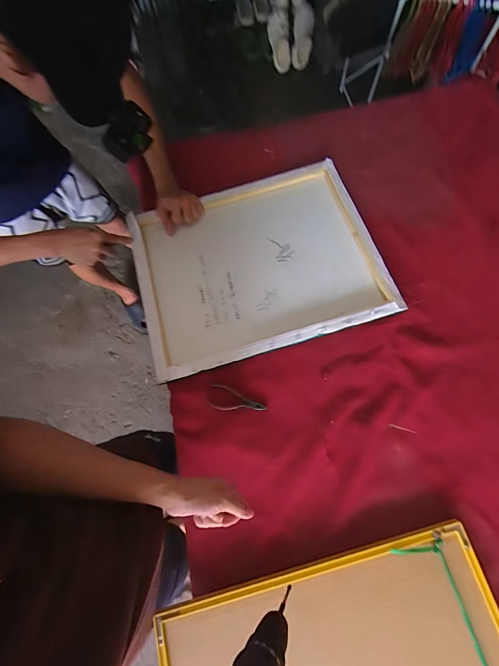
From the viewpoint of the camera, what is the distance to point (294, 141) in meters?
0.707

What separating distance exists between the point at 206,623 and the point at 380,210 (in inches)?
34.02

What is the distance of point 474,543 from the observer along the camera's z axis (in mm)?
498

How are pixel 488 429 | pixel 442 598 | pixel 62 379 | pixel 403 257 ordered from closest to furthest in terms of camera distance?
1. pixel 442 598
2. pixel 488 429
3. pixel 403 257
4. pixel 62 379

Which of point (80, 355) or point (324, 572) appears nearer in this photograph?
point (324, 572)

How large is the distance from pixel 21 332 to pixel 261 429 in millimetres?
1485

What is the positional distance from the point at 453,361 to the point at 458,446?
15.3 cm

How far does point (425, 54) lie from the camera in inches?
47.91

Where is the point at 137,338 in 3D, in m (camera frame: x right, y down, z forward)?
(-0.518, 0.026, 1.413)

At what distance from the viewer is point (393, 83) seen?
1302mm

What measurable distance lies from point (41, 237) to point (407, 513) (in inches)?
32.69

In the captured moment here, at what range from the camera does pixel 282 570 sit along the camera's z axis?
494mm

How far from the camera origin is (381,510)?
1.700 feet

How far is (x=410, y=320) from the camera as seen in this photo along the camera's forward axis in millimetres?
617

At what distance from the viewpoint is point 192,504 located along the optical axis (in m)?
0.424

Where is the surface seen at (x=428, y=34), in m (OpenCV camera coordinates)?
(0.695, -1.158, 1.185)

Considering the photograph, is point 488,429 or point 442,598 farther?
point 488,429

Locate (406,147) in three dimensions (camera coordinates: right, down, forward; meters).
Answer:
(0.394, -0.464, 0.764)

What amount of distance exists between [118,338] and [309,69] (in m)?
2.194

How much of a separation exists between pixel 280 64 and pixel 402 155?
4.987ft

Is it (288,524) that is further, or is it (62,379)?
(62,379)

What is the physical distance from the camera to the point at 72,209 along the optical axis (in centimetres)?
92.4

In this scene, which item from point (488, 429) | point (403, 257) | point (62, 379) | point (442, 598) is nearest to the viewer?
point (442, 598)
